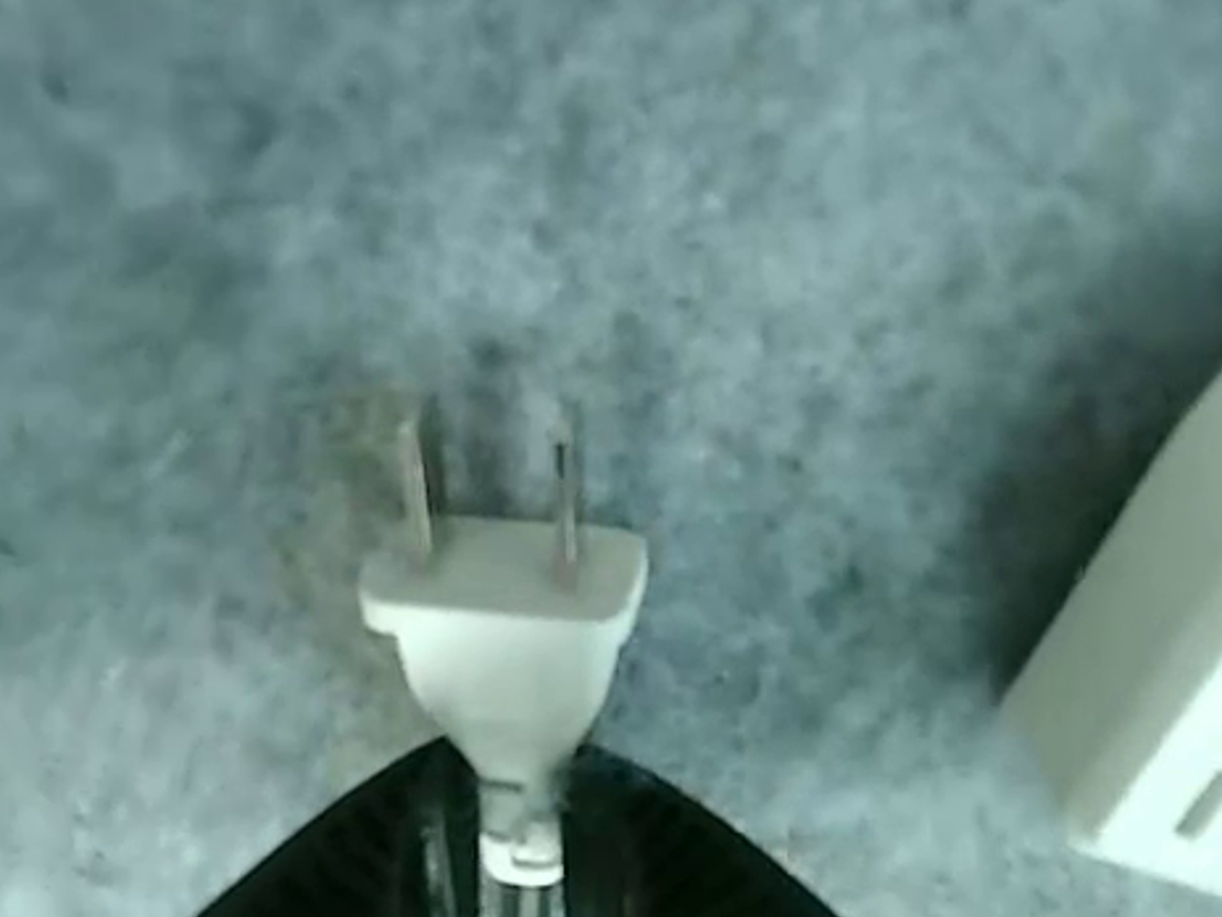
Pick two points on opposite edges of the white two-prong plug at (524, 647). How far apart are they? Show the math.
True span ≈ 2.3 cm
Edges: (361, 603), (613, 672)
Apparent span = √((613 − 361)² + (672 − 603)²) = 261 px
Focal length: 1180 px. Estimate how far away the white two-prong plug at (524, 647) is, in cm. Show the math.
Depth = focal length × true span / apparent span = 1180 × 2.3 / 261 = 10.4 cm
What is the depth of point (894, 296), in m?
0.10
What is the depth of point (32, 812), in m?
0.12
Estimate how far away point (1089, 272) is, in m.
0.10
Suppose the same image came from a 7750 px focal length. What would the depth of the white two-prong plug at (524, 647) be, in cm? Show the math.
Depth = focal length × true span / apparent span = 7750 × 2.3 / 261 = 68.3 cm
